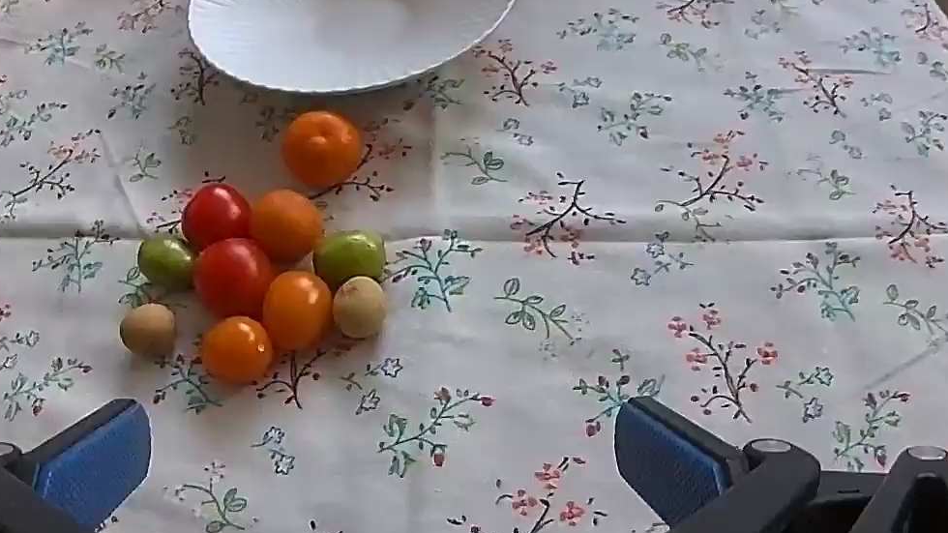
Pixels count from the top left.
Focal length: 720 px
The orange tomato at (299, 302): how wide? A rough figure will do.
around 31 millimetres
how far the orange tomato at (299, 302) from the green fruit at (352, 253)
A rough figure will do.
around 35 millimetres
